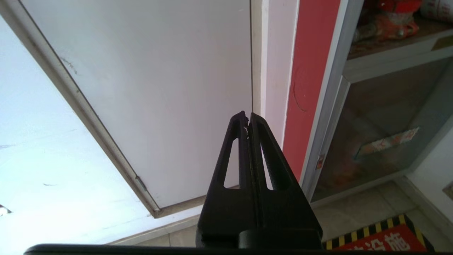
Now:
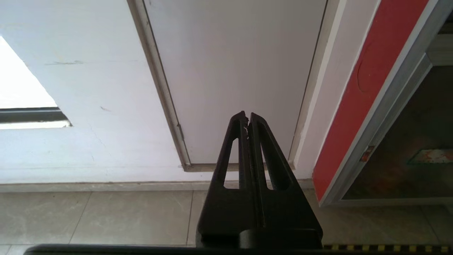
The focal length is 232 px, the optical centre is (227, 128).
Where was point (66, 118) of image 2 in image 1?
[1, 206]
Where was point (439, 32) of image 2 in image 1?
[348, 58]
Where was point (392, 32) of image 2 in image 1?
[312, 59]
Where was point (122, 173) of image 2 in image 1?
[86, 240]
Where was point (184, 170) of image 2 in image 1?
[154, 217]
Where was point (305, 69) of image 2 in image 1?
[247, 97]
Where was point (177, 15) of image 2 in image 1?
[108, 76]
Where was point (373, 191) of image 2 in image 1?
[334, 187]
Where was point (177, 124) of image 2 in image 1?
[136, 177]
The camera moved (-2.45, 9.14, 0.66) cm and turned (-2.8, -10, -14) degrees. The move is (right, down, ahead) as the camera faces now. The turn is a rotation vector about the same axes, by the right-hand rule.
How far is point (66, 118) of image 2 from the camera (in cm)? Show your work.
In image 1: (1, 206)
Lens distortion: small
With the camera's turn undone = (1, 206) rotated by (2.8, 10, 14) degrees = (62, 140)
Disparity in y = 140 − 118 = 22 px
Pixels from centre = 140 − 128 = 12 px
Depth = (focal length × move down − pixels from centre × move ahead) / disparity = (232 × 9.14 − 12 × 0.66) / 22 = (2120.48 − 7.92) / 22 = 2112.56 / 22 = 96.0 cm
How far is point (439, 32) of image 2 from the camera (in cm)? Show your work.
In image 1: (348, 58)
Lens distortion: small
With the camera's turn undone = (348, 58) rotated by (2.8, 10, 14) degrees = (425, 77)
Disparity in y = 77 − 32 = 45 px
Pixels from centre = 77 − 128 = -51 px
Depth = (focal length × move down − pixels from centre × move ahead) / disparity = (232 × 9.14 − (-51) × 0.66) / 45 = (2120.48 − (-33.66)) / 45 = 2154.14 / 45 = 47.9 cm
